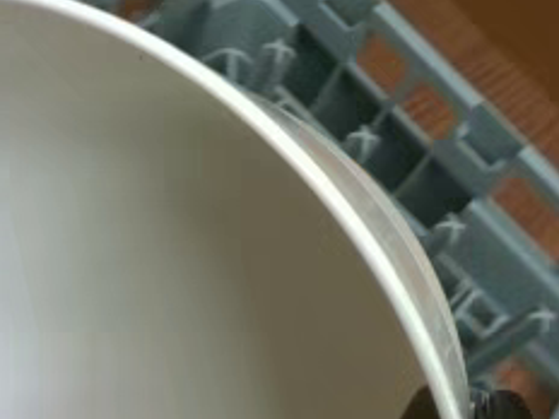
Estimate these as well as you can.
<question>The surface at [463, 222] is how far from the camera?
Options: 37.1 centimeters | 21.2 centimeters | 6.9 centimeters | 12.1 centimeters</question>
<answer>37.1 centimeters</answer>
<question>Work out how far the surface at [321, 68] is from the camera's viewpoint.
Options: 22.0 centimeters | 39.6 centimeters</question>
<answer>39.6 centimeters</answer>
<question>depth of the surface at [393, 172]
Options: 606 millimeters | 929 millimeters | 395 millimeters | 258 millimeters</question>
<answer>395 millimeters</answer>
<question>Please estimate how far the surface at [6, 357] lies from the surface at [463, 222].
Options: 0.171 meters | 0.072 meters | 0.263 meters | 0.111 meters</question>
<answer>0.263 meters</answer>
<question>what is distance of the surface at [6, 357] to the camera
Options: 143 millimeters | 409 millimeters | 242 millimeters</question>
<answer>143 millimeters</answer>
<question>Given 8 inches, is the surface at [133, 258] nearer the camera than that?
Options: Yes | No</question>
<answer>Yes</answer>
